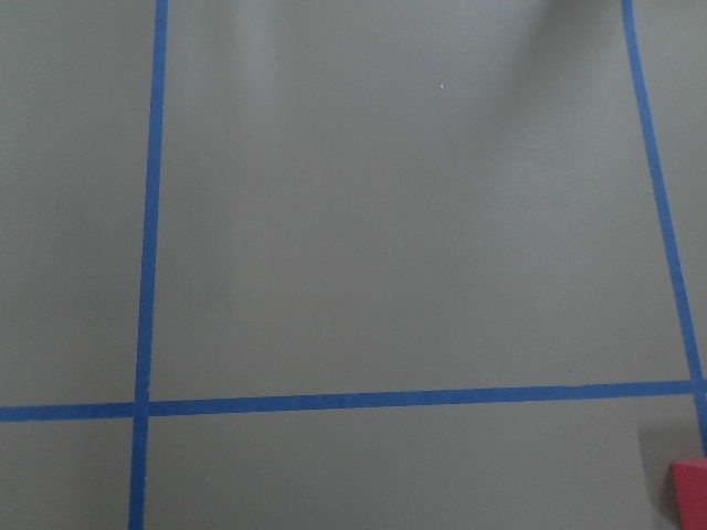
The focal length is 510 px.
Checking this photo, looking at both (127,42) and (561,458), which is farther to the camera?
(127,42)

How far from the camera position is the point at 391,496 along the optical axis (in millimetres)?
351

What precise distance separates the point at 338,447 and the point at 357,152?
22.1 centimetres

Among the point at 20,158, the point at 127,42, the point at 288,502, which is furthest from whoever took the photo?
the point at 127,42

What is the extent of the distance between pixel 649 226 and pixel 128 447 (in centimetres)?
41.9

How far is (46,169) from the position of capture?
0.386m

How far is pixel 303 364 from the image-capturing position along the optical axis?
0.366 meters

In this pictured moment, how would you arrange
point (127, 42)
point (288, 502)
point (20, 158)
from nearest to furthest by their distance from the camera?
point (288, 502), point (20, 158), point (127, 42)

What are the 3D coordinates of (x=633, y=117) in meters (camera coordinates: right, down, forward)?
(0.231, -0.124, 0.423)

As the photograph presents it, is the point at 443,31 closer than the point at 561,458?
No

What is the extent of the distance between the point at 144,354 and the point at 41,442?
87 mm

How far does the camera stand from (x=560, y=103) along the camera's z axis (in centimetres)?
42.2

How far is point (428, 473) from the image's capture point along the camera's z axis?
0.356m

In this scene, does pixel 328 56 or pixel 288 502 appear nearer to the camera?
pixel 288 502

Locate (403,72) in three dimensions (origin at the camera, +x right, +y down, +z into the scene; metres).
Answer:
(0.041, -0.160, 0.420)

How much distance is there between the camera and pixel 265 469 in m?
0.350

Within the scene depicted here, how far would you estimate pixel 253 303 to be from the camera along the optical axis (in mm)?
373

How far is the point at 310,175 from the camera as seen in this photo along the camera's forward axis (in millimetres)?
397

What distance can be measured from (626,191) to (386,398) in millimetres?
252

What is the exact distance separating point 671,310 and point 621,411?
0.088m

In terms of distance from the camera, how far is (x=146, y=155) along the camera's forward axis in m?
0.392

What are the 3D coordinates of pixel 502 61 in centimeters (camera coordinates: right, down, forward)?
(12.4, -17.2, 42.7)

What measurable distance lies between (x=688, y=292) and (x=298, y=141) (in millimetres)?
324
